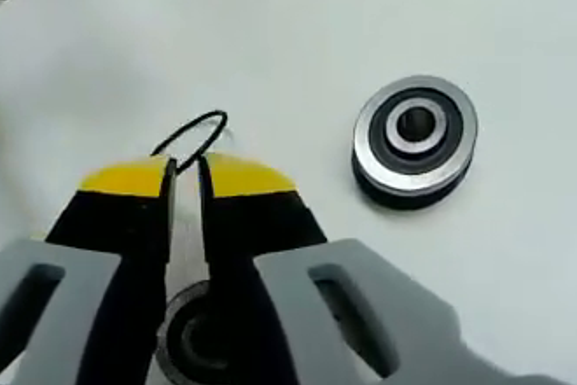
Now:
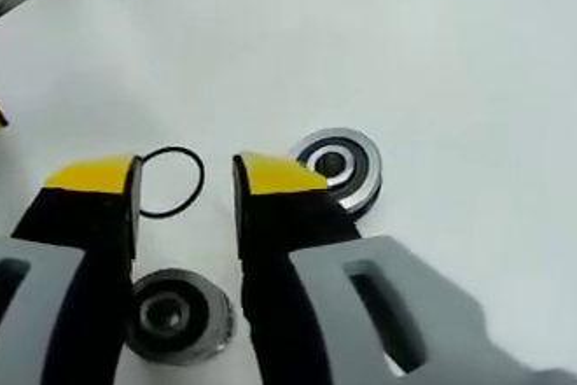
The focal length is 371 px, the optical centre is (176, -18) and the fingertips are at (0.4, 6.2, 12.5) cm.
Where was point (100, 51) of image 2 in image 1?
[112, 21]
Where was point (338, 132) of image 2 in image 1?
[423, 81]
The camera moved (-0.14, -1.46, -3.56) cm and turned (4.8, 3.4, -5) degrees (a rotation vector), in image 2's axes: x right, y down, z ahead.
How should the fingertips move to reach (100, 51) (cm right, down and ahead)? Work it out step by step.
Same point in image 1: (112, 21)
Lens distortion: too large to triangulate
Depth ~ 30.9 cm
Right of the camera ~ -6.5 cm
Down from the camera ~ 5.9 cm
From the fingertips = (right, down, depth) - fingertips = (-6.5, 5.9, 30.9) - (0.4, 6.2, 12.5) = (-6.9, -0.3, 18.4) cm
Between the fingers? no
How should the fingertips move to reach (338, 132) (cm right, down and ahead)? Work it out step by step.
Same point in image 1: (423, 81)
Lens distortion: too large to triangulate
Depth ~ 13.6 cm
Right of the camera ~ 6.8 cm
Down from the camera ~ 6.3 cm
From the fingertips = (right, down, depth) - fingertips = (6.8, 6.3, 13.6) - (0.4, 6.2, 12.5) = (6.4, 0.1, 1.1) cm
Between the fingers? no
